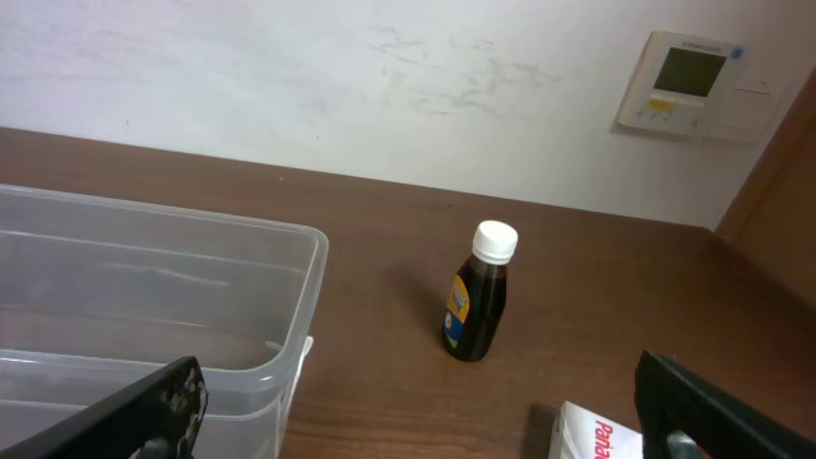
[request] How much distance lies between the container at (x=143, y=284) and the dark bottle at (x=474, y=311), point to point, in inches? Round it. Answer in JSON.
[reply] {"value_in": 10}
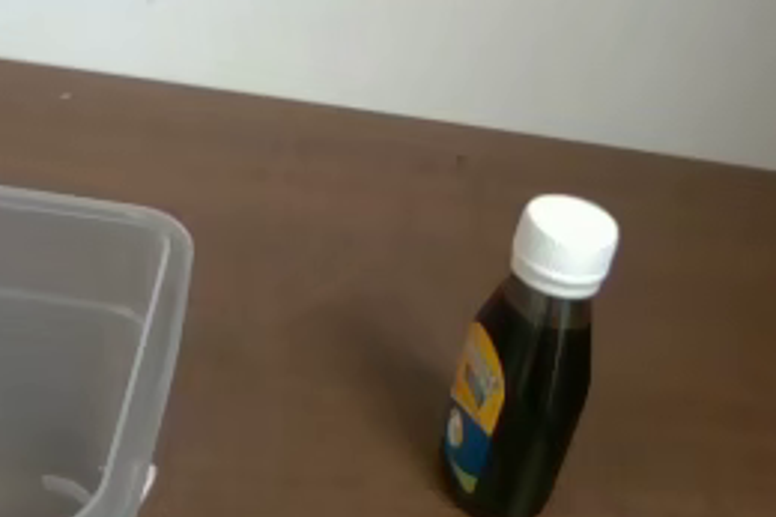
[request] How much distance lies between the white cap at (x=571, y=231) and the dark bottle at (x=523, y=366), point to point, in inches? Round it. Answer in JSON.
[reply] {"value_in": 2}
